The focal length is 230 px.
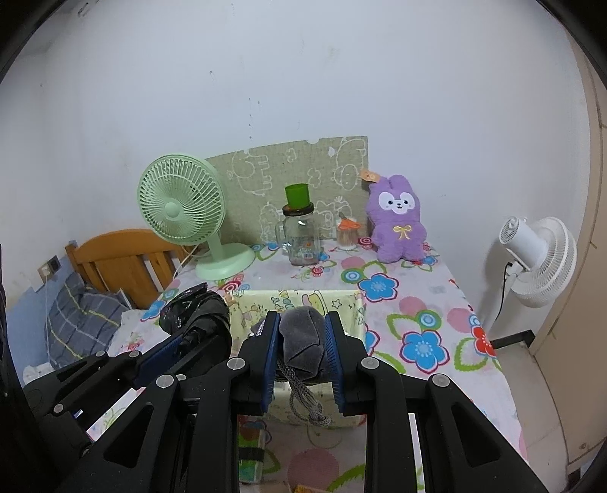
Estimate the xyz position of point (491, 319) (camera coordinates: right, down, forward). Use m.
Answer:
(0.675, 0.211, 0.606)

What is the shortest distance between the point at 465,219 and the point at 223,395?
2.529 ft

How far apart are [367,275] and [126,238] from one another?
2.854 ft

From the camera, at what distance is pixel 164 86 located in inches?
18.44

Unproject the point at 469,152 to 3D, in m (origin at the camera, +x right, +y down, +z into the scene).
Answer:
(0.482, -0.307, 0.489)

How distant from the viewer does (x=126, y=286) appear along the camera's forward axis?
863 mm

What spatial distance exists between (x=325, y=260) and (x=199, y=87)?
0.60m

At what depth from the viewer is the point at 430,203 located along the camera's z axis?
0.59 metres

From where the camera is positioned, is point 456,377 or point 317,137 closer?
point 456,377

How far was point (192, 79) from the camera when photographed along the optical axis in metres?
0.46

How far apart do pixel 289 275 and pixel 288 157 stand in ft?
1.01

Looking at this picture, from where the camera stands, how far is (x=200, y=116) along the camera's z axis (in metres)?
0.53

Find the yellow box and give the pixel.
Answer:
(302,300)

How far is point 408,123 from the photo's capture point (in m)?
0.49

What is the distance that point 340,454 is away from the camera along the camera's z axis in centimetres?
19.8

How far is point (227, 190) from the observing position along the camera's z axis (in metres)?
0.64

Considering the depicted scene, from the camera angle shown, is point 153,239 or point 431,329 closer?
point 431,329

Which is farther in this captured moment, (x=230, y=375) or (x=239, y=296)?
(x=239, y=296)
